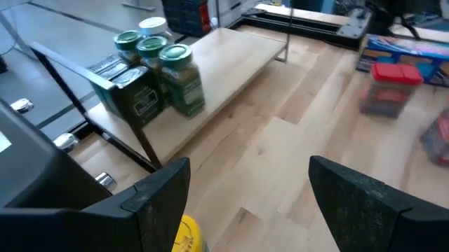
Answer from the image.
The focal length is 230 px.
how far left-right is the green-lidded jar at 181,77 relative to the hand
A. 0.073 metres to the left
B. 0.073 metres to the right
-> A
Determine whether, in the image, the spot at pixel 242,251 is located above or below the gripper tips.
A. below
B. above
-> A
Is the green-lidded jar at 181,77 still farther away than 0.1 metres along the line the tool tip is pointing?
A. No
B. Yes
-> B
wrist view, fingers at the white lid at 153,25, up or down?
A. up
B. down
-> A
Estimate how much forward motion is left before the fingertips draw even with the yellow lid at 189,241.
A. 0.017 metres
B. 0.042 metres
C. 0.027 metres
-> B
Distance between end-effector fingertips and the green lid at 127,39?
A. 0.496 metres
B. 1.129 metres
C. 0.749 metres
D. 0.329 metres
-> D
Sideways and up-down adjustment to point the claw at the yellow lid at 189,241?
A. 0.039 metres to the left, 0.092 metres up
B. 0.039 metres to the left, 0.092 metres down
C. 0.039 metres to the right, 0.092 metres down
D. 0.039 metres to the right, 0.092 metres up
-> B
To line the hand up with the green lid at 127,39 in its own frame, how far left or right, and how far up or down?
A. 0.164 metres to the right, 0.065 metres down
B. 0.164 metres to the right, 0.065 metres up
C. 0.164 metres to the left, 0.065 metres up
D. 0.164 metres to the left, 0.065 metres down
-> C
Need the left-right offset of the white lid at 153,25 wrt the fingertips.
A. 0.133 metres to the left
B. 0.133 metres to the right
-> A
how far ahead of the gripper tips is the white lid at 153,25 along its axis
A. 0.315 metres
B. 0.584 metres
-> A
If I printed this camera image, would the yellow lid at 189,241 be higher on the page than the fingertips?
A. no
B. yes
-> A
